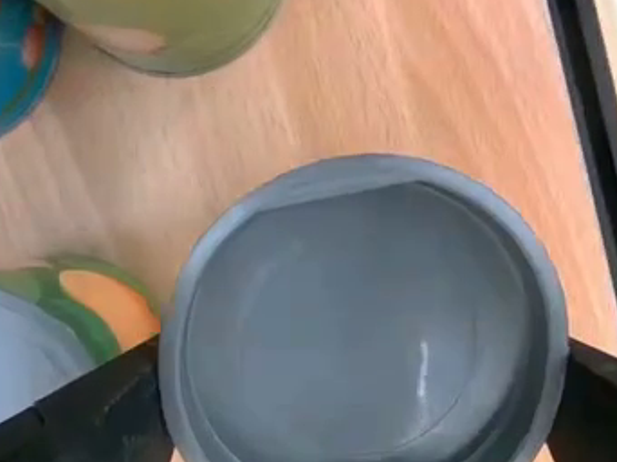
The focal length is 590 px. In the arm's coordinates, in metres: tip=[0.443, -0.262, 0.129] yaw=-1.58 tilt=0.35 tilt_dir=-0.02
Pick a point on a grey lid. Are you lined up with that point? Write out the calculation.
Grey lid: pixel (365, 336)
Where the gripper would land: (376, 368)
Error right in the picture ≈ -0.002 m
Error up in the picture ≈ 0.007 m
Picture right, in the arm's axes = (cos(yaw), sin(yaw)) = (cos(-1.58), sin(-1.58)) = (-0.009, -1.000)
Picture up, in the arm's axes = (-sin(yaw), cos(yaw)) = (1.000, -0.009)
Move = error right * picture right + error up * picture up = -0.002 * (-0.009, -1.000) + 0.007 * (1.000, -0.009) = (0.007, 0.002) m
New position = tip + move = (0.443, -0.262) + (0.007, 0.002) = (0.450, -0.260) m
Length of the move = sqrt(0.007^2 + 0.002^2) = 0.007 m
Lined up (within 0.02 m)? 0.007 < 0.02, so yes
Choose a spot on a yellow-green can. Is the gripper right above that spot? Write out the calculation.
Yellow-green can: pixel (172, 2)
Where the gripper would land: (376, 368)
Error right in the picture ≈ -0.040 m
Error up in the picture ≈ 0.071 m
Picture right, in the arm's axes = (cos(yaw), sin(yaw)) = (cos(-1.58), sin(-1.58)) = (-0.009, -1.000)
Picture up, in the arm's axes = (-sin(yaw), cos(yaw)) = (1.000, -0.009)
Move = error right * picture right + error up * picture up = -0.040 * (-0.009, -1.000) + 0.071 * (1.000, -0.009) = (0.071, 0.039) m
New position = tip + move = (0.443, -0.262) + (0.071, 0.039) = (0.514, -0.223) m
Length of the move = sqrt(0.071^2 + 0.039^2) = 0.081 m
Lined up (within 0.02 m)? 0.081 >= 0.02, so no
